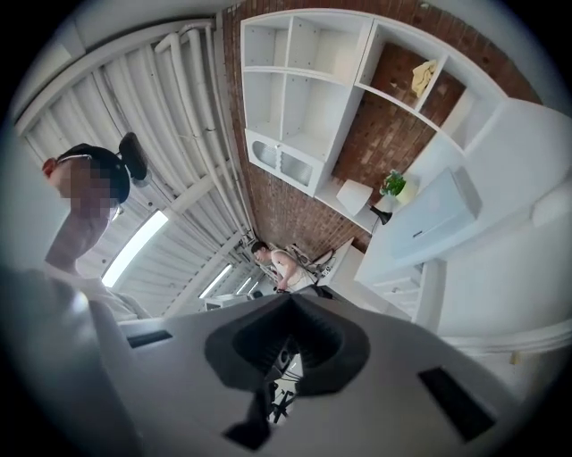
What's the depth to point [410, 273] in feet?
1.3 feet or so.

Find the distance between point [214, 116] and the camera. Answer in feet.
Approximately 3.5 feet.

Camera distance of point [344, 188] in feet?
Estimated at 2.5 feet.

